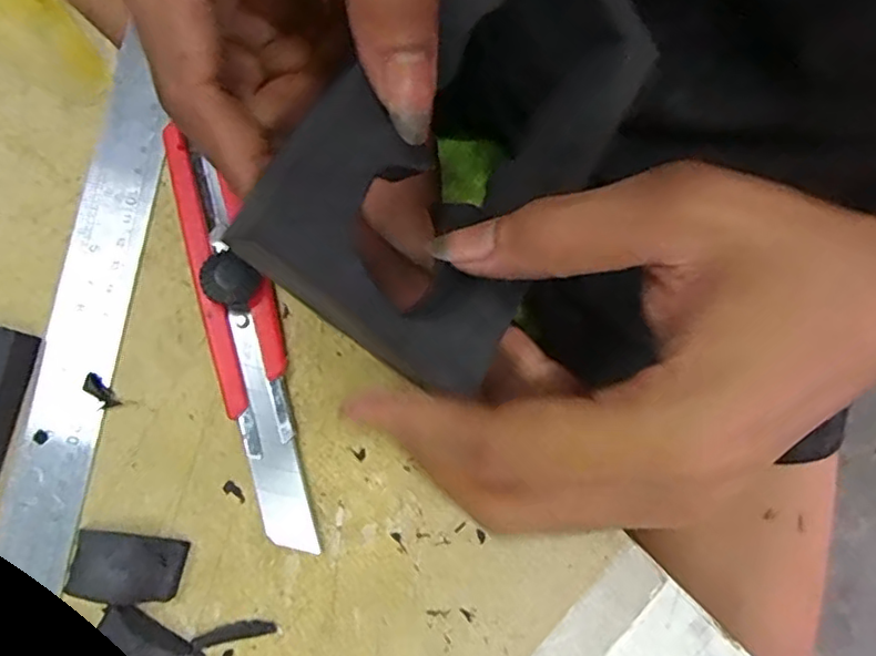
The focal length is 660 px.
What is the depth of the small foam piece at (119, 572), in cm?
23.8
